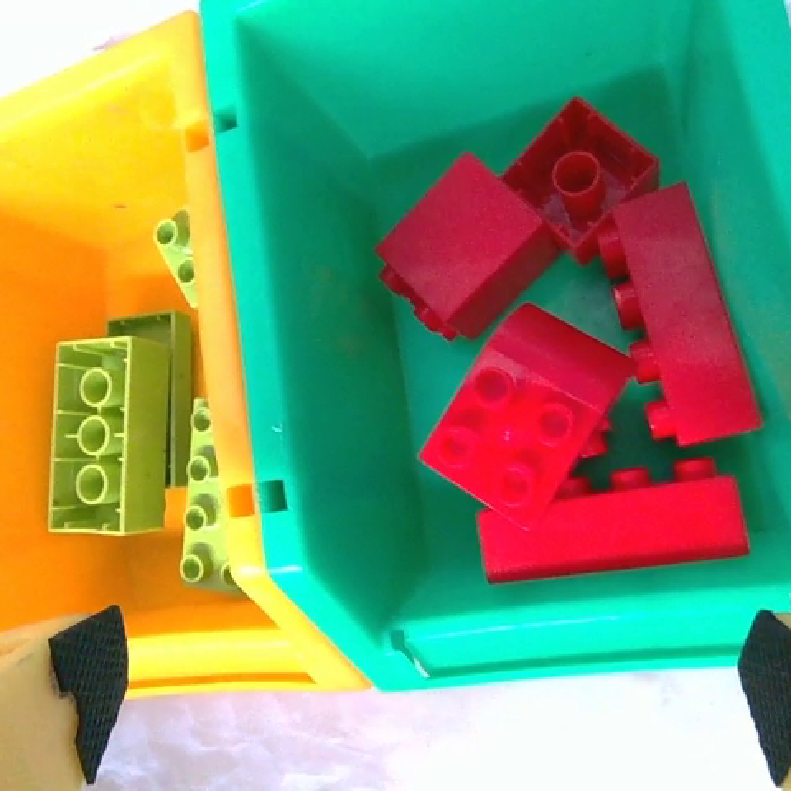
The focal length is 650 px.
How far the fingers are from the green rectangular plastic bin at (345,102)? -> 15.8 centimeters
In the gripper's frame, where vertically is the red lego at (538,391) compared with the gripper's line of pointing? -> 0.9 centimeters up
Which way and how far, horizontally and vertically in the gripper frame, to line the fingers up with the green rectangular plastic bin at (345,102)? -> 2.4 centimeters to the left, 6.9 centimeters up
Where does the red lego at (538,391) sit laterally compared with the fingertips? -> 2.5 centimeters to the right
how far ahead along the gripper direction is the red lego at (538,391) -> 6.8 centimeters
